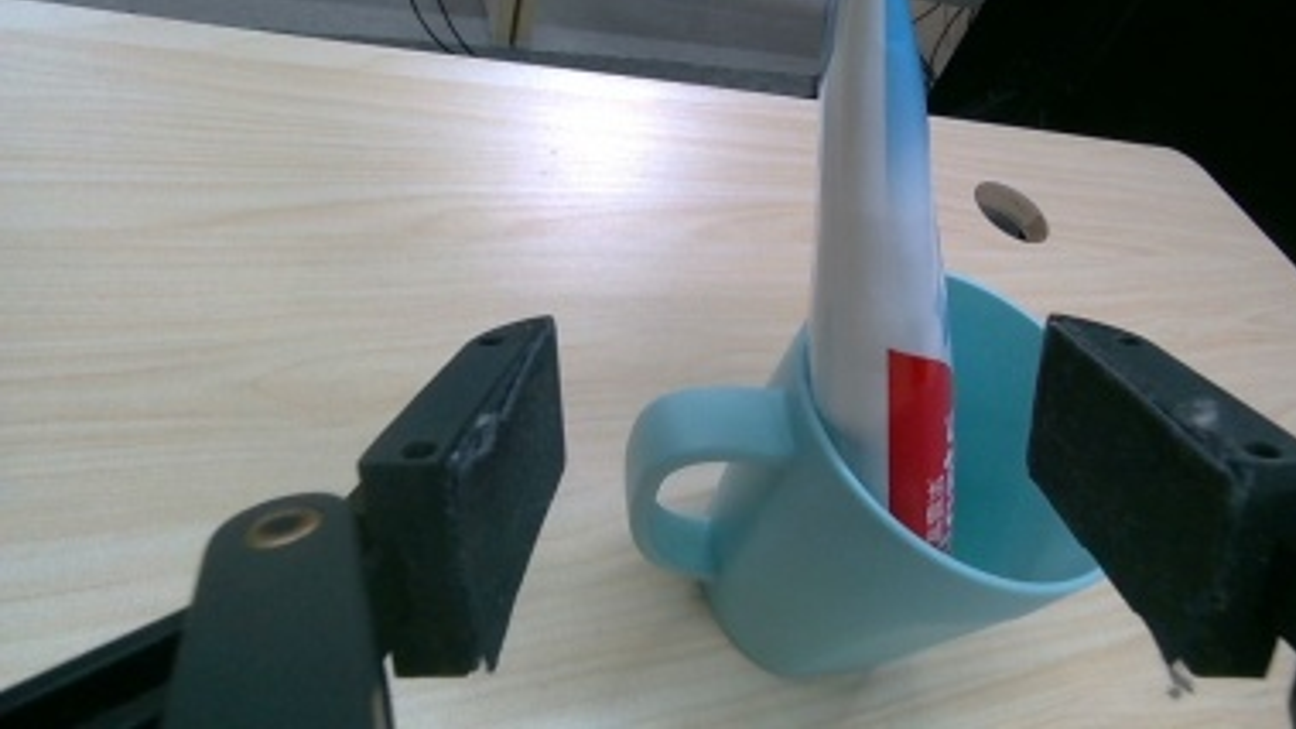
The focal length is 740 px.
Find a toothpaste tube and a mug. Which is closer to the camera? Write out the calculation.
Toothpaste tube: pixel (877, 347), depth ≈ 13.7 cm
Mug: pixel (832, 593), depth ≈ 16.6 cm
Depths: 13.7 < 16.6
Closer: toothpaste tube
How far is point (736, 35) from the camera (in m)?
1.793
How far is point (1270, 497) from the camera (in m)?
0.067
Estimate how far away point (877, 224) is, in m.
0.128
